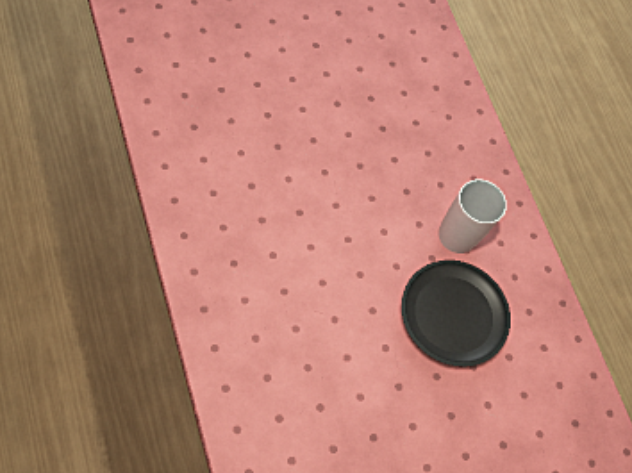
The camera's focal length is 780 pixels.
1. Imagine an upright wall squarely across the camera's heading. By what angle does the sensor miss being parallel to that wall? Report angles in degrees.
62°
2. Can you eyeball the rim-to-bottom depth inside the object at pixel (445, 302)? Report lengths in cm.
1 cm
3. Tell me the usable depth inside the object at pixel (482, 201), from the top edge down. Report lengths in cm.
9 cm
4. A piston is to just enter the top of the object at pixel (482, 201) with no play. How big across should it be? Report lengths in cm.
6 cm
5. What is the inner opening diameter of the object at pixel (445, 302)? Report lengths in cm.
13 cm
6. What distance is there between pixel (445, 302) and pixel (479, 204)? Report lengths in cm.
13 cm
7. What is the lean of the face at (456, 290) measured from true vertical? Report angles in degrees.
90°
